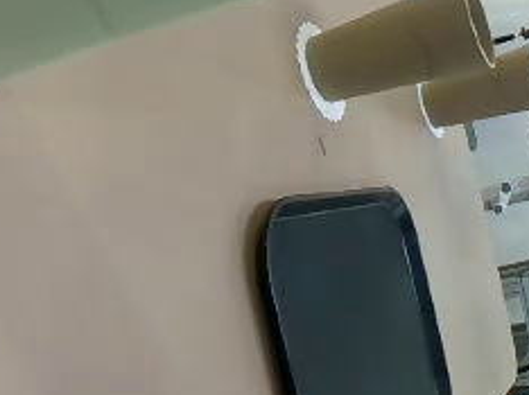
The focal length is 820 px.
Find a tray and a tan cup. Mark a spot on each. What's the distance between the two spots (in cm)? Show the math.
Tray: at (342, 271), depth ≈ 69.8 cm
Tan cup: at (432, 34), depth ≈ 69.9 cm
Gap in the image plane ≈ 22.2 cm
Depth gap = 69.9 − 69.8 = 0.1 cm
Total distance = √(gap in the image plane² + depth gap²) = √(22.2² + 0.1²) = 22.2 cm
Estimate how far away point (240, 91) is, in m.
0.605
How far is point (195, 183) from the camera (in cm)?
52.2
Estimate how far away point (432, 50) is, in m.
0.704
